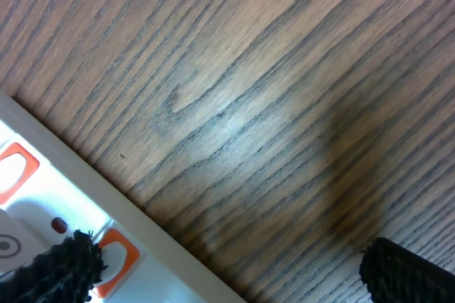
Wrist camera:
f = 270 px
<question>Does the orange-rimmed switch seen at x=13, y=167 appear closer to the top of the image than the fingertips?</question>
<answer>yes</answer>
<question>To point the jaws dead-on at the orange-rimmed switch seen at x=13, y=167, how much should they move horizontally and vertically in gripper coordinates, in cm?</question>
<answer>left: 8.9 and up: 2.0</answer>
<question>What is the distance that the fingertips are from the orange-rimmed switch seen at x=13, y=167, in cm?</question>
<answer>9.4</answer>
